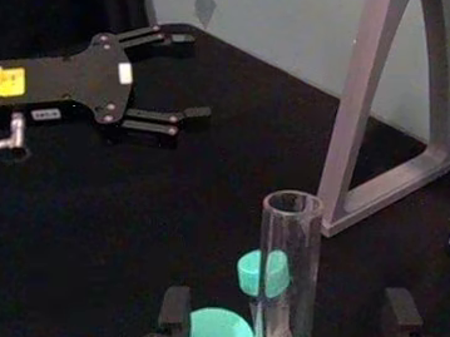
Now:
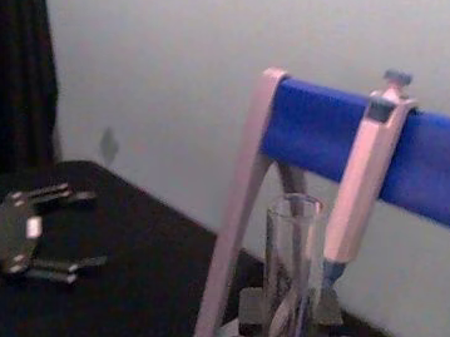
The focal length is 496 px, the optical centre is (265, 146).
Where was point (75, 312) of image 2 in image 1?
[181, 175]
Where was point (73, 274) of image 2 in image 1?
[175, 126]
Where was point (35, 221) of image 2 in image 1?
[127, 66]
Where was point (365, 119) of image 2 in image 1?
out of view
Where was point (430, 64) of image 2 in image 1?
out of view
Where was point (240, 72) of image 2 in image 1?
out of view
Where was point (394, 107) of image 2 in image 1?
out of view
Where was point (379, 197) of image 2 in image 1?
out of view
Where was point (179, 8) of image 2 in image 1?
out of view
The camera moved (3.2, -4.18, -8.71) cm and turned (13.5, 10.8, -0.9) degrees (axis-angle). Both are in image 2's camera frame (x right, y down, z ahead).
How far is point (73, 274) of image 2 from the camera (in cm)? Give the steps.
Match in image 1: (175, 126)
Lens distortion: small
Corrected for the turn = (175, 126) rotated by (-13.5, -10.8, 0.9) degrees = (70, 244)
Disparity in y = 244 - 274 = -30 px
Pixels from centre = 244 - 146 = 98 px
Depth = (focal length * move down - pixels from centre * move ahead) / disparity = (496 * (-4.18) - 98 * (-8.71)) / (-30) = (-2073.28 - (-853.58)) / (-30) = -1219.7 / (-30) = 40.7 cm
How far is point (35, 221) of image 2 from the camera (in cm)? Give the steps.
Match in image 1: (127, 66)
Lens distortion: small
Corrected for the turn = (127, 66) rotated by (-13.5, -10.8, 0.9) degrees = (22, 179)
Disparity in y = 179 - 221 = -42 px
Pixels from centre = 179 - 146 = 33 px
Depth = (focal length * move down - pixels from centre * move ahead) / disparity = (496 * (-4.18) - 33 * (-8.71)) / (-42) = (-2073.28 - (-287.43)) / (-42) = -1785.85 / (-42) = 42.5 cm
